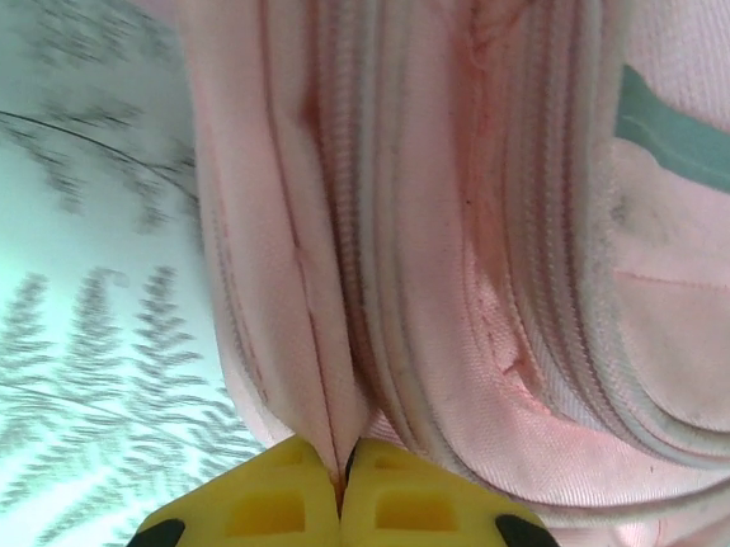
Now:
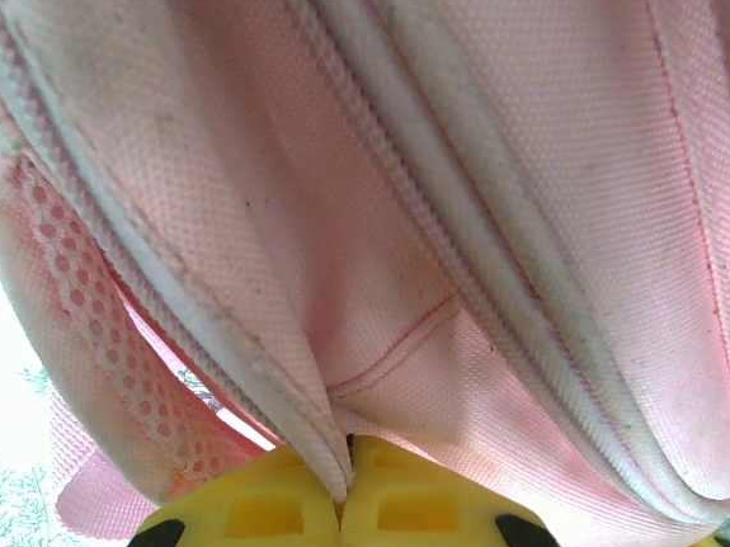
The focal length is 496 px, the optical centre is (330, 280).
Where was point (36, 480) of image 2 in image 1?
out of view
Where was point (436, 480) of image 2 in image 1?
on the gripper
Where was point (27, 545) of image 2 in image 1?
out of view
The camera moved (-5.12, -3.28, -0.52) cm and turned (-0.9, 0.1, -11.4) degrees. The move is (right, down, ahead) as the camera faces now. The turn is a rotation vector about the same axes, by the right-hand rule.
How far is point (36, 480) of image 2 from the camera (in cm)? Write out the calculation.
In image 1: out of view, so can't triangulate
Depth by eye ≈ 14.1 cm
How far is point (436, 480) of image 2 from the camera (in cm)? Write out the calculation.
In image 1: it moves with the camera, so can't triangulate
Depth by eye ≈ 7.3 cm
